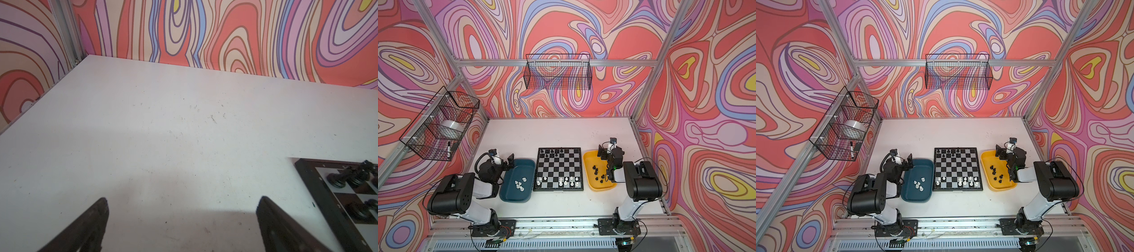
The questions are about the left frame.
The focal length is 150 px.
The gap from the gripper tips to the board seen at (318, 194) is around 20.1 centimetres.
